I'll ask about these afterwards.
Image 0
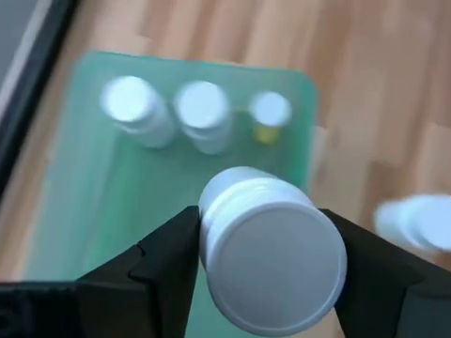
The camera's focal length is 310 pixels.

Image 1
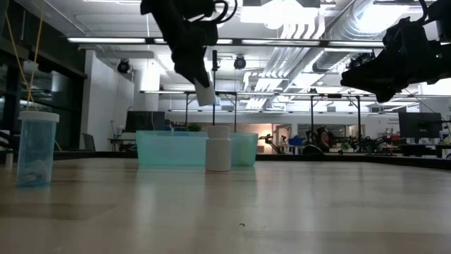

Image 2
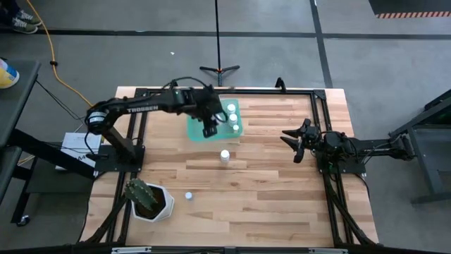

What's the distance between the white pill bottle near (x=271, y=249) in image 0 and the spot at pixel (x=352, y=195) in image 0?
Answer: Approx. 223 mm.
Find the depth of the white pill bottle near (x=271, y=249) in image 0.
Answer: Approx. 75 mm.
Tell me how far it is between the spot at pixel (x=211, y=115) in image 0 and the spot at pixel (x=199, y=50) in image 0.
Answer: Approx. 124 mm.
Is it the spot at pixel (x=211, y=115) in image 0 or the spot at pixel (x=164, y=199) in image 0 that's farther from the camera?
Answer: The spot at pixel (x=164, y=199) in image 0.
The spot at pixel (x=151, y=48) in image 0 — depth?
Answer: Approx. 313 mm.
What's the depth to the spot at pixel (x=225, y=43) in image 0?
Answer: Approx. 308 mm.
